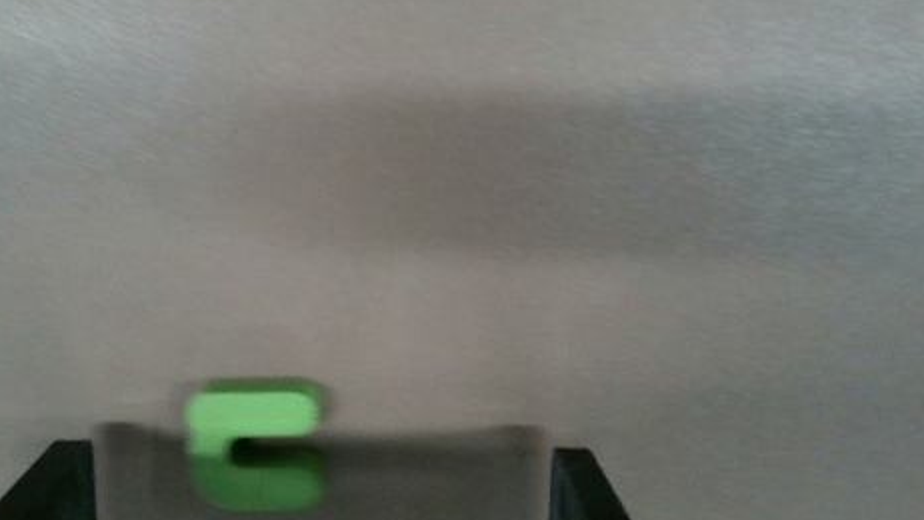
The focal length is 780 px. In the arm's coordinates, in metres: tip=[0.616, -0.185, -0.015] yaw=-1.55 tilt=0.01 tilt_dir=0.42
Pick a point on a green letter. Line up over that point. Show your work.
Green letter: pixel (257, 413)
Going straight down, the gripper lands at: (323, 483)
Offset right in the image ≈ -0.012 m
Offset up in the image ≈ 0.021 m
Image right, in the arm's axes = (cos(yaw), sin(yaw)) = (cos(-1.55), sin(-1.55)) = (0.021, -1.000)
Image up, in the arm's axes = (-sin(yaw), cos(yaw)) = (1.000, 0.021)
Move = offset right × image right + offset up × image up = -0.012 × (0.021, -1.000) + 0.021 × (1.000, 0.021) = (0.021, 0.012) m
Target = tip + move = (0.616, -0.185) + (0.021, 0.012) = (0.637, -0.173) m
Length of the move = √(0.021² + 0.012²) = 0.024 m
Lined up already (within 0.02 m)? 0.024 ≥ 0.02, so no
